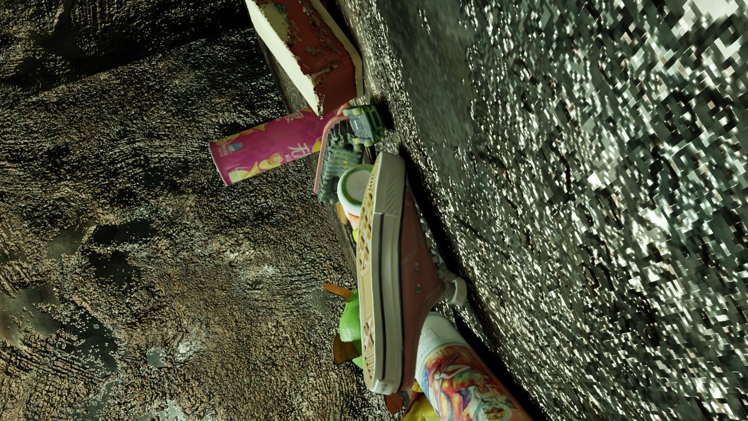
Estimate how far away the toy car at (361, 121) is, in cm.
58.3
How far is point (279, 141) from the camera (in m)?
0.778
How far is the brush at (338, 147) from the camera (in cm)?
74.1
